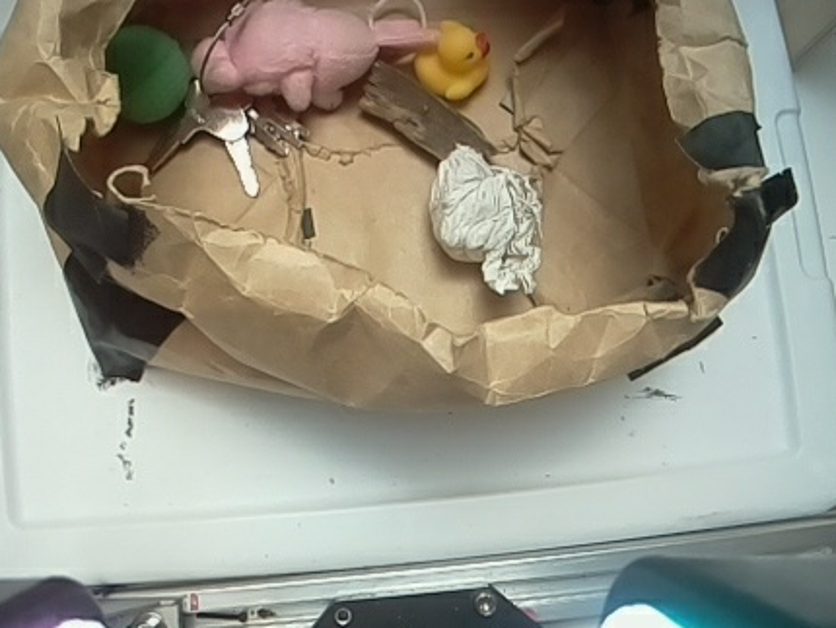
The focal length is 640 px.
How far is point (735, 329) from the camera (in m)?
0.274
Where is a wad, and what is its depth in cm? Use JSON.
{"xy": [487, 214], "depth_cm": 25.9}
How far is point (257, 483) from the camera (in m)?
0.282
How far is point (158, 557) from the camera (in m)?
0.280
